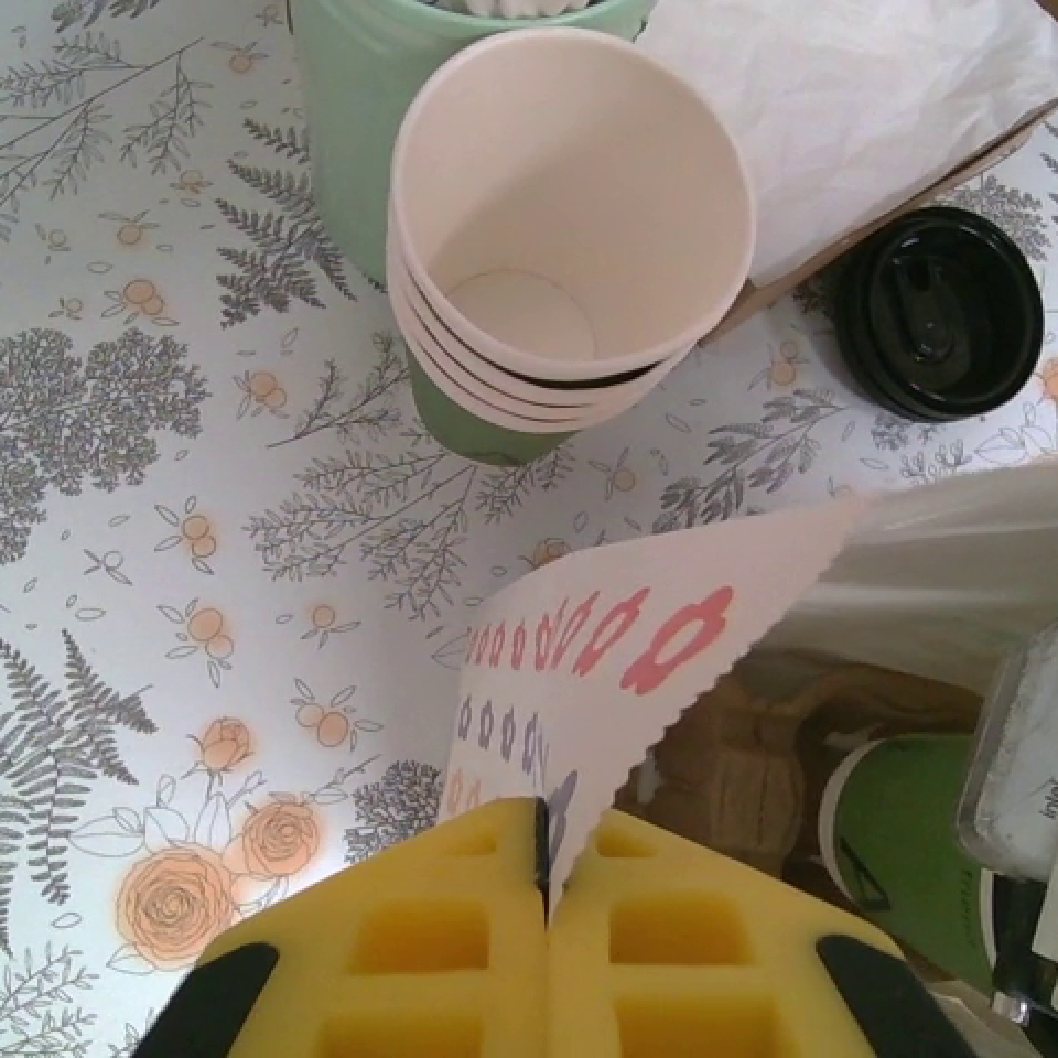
**Question:** In a depth map from this camera where larger values mean farther, would the black lid have a larger value than the green cup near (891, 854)?
(A) yes
(B) no
**Answer:** A

**Question:** A rope from the camera is just long enough to reach the black lid. Would it reach the green cup too?
(A) yes
(B) no
**Answer:** A

**Question:** Splitting the photo down the middle, which half would be wrong to throw away if the black lid is needed, right or left?
(A) right
(B) left
**Answer:** A

**Question:** Pushing the green cup rightward: does that bring it nearer the image centre?
(A) yes
(B) no
**Answer:** B

**Question:** What sign is the black lid's horizontal offset from centre if leftward counts as positive, positive or negative?
(A) negative
(B) positive
**Answer:** A

